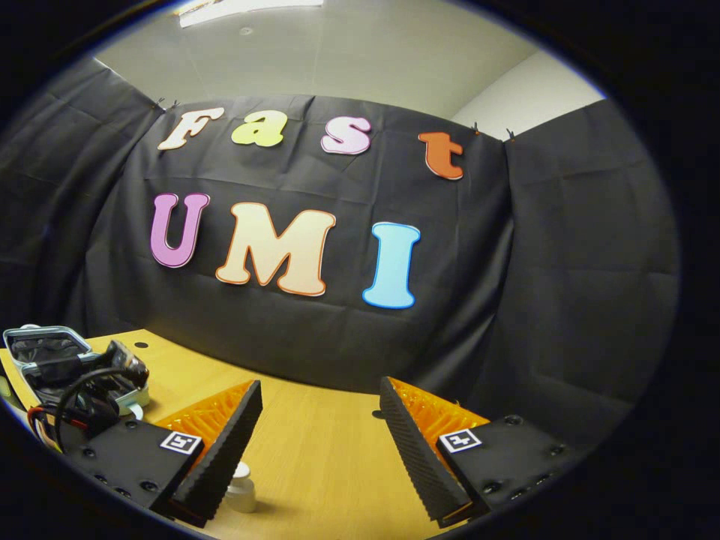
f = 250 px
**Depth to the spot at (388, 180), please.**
85.4 cm.

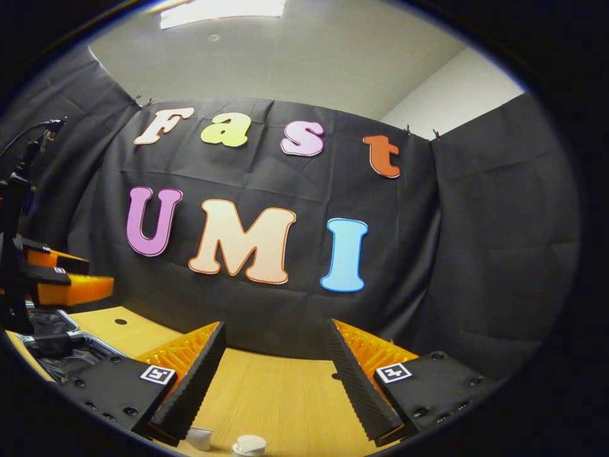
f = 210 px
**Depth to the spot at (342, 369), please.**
9.5 cm.

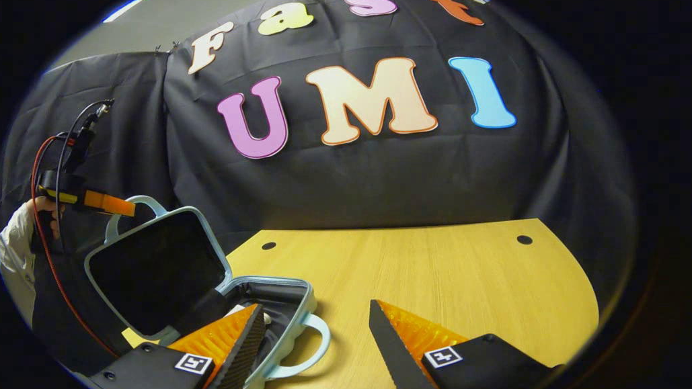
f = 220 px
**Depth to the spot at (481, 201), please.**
65.5 cm.

